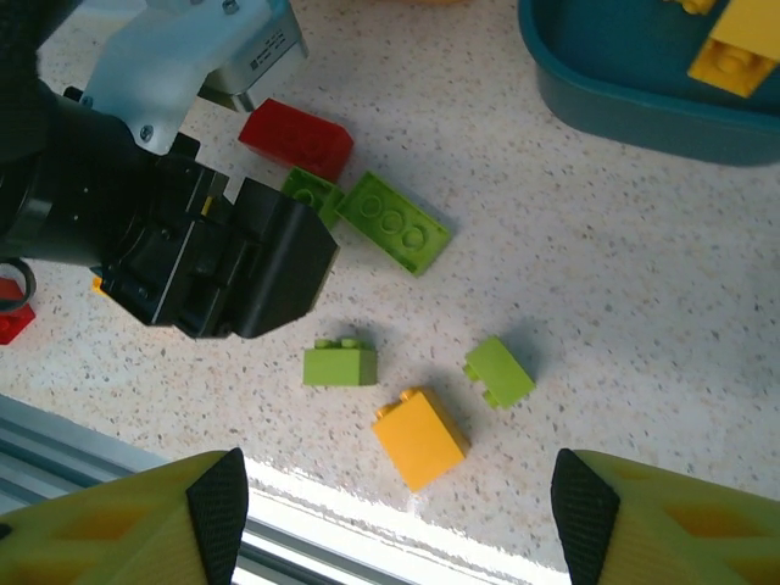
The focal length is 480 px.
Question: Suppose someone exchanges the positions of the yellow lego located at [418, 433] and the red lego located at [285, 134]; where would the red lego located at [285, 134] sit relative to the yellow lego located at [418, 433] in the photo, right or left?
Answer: right

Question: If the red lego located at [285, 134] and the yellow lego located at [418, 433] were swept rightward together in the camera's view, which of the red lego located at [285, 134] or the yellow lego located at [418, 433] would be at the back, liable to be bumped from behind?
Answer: the red lego

